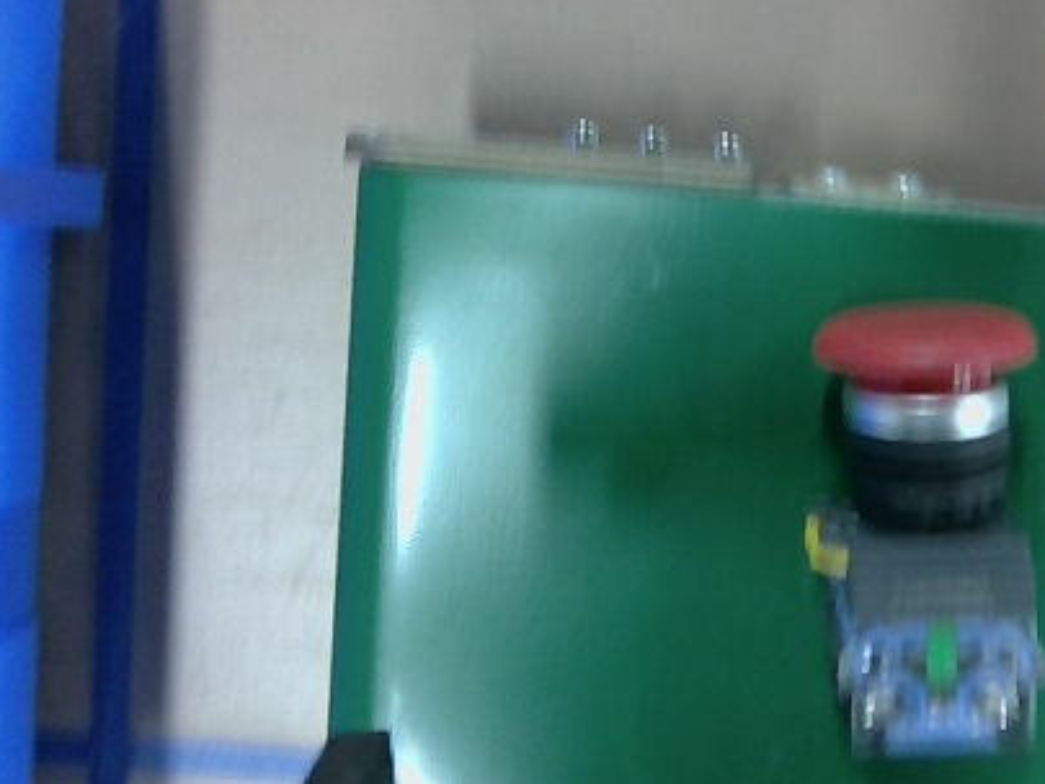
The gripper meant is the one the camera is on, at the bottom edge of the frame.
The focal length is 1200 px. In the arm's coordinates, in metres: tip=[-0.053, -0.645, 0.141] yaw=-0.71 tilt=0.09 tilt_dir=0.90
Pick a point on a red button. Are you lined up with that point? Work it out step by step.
Red button: pixel (904, 349)
Going straight down, the gripper lands at: (744, 601)
Error right in the picture ≈ 0.031 m
Error up in the picture ≈ 0.051 m
Picture right, in the arm's axes = (cos(yaw), sin(yaw)) = (cos(-0.71), sin(-0.71)) = (0.758, -0.652)
Picture up, in the arm's axes = (-sin(yaw), cos(yaw)) = (0.652, 0.758)
Move = error right · picture right + error up · picture up = 0.031 · (0.758, -0.652) + 0.051 · (0.652, 0.758) = (0.057, 0.018) m
Goal = tip + move = (-0.053, -0.645) + (0.057, 0.018) = (0.004, -0.627) m
Length of the move = √(0.057² + 0.018²) = 0.060 m
Lined up (within 0.02 m)? 0.060 ≥ 0.02, so no
